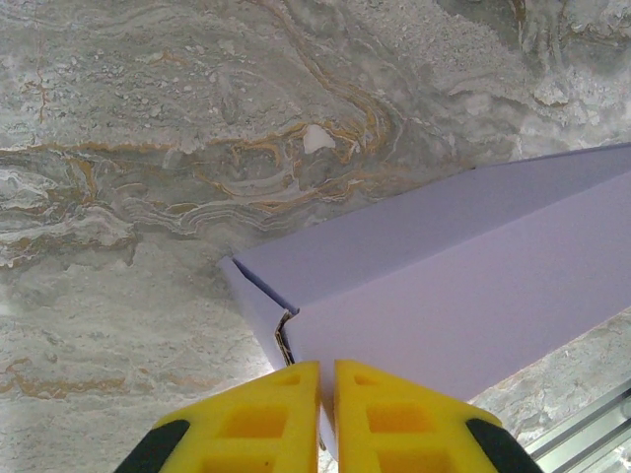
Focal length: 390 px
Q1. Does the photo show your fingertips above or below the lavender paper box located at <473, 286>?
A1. Below.

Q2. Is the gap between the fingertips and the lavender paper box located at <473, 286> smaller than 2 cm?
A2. Nope.

